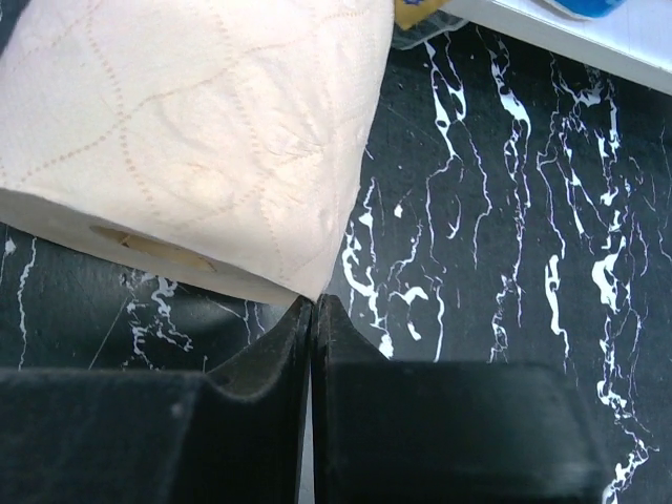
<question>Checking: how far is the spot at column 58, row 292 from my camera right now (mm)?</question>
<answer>169</answer>
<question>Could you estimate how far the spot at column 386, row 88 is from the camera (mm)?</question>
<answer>241</answer>
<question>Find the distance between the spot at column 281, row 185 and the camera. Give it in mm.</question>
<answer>104</answer>
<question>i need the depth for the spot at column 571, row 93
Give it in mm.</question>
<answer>302</answer>
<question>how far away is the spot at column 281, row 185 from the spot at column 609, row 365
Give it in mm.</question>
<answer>289</answer>
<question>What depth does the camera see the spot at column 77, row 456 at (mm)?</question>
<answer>29</answer>
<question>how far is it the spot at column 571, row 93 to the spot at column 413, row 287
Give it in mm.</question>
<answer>201</answer>
